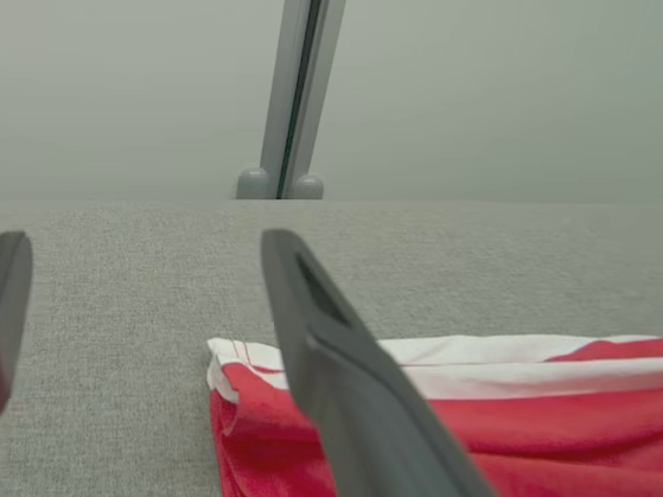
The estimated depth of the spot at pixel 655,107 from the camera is 86.1 centimetres.
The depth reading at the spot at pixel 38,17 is 56.2 centimetres.
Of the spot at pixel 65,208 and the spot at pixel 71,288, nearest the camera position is the spot at pixel 71,288.
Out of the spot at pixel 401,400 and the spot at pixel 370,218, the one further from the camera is the spot at pixel 370,218.
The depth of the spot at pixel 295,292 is 9.2 centimetres.
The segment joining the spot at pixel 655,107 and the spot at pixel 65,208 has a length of 77.4 centimetres.
